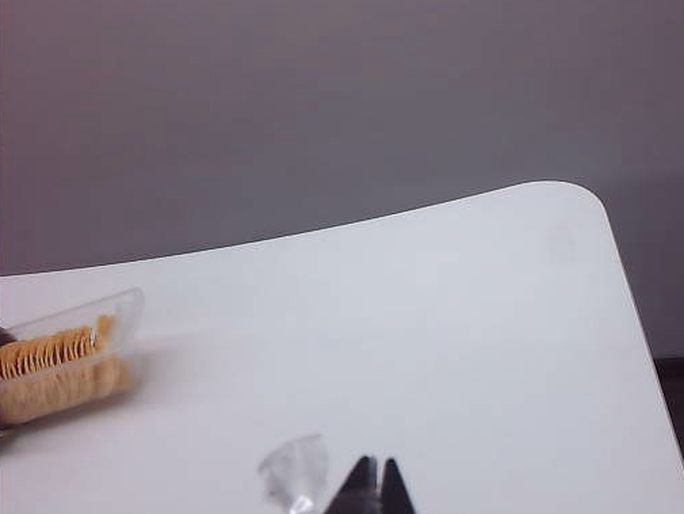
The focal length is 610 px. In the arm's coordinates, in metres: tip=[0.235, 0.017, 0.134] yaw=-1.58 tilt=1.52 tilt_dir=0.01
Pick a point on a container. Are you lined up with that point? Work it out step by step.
Container: at (68, 360)
Spot straight below the gripper: below the picture
Error right in the picture ≈ -0.245 m
Error up in the picture ≈ 0.194 m
Picture right, in the arm's axes = (cos(yaw), sin(yaw)) = (cos(-1.58), sin(-1.58)) = (-0.009, -1.000)
Picture up, in the arm's axes = (-sin(yaw), cos(yaw)) = (1.000, -0.009)
Move = error right × picture right + error up × picture up = -0.245 × (-0.009, -1.000) + 0.194 × (1.000, -0.009) = (0.196, 0.243) m
New position = tip + move = (0.235, 0.017) + (0.196, 0.243) = (0.431, 0.260) m
Length of the move = √(0.196² + 0.243²) = 0.312 m
Lined up (within 0.02 m)? 0.312 ≥ 0.02, so no
